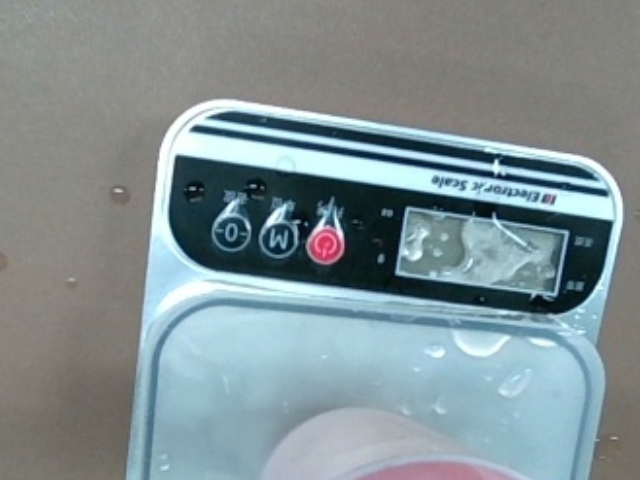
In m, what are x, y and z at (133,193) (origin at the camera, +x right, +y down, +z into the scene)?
(-0.060, -0.015, 0.244)

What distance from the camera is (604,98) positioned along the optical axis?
26.4cm

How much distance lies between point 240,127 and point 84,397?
105mm

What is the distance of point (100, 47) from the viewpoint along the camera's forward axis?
238 millimetres

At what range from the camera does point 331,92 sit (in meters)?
0.25

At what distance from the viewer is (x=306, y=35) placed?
0.25m

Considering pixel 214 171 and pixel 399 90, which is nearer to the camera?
pixel 214 171

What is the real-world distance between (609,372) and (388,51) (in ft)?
0.45

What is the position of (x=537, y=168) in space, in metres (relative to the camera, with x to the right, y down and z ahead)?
(0.066, -0.021, 0.237)

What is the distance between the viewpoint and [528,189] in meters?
0.24

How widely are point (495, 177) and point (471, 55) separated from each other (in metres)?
0.05

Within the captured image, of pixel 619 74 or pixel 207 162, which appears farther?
pixel 619 74

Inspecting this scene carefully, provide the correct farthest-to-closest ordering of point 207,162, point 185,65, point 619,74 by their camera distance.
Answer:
point 619,74
point 185,65
point 207,162

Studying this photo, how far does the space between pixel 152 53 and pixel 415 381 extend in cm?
13.2

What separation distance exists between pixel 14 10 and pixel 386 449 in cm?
17.2

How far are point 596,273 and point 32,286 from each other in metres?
0.18

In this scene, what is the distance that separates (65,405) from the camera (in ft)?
0.81

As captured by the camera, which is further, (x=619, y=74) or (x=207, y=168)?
(x=619, y=74)

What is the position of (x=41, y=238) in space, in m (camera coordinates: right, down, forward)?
(-0.090, -0.001, 0.241)

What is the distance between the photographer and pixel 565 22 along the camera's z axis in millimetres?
259

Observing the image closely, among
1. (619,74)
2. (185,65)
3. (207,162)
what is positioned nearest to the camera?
(207,162)

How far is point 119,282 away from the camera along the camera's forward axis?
24.6 cm

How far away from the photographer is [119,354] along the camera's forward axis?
0.814ft
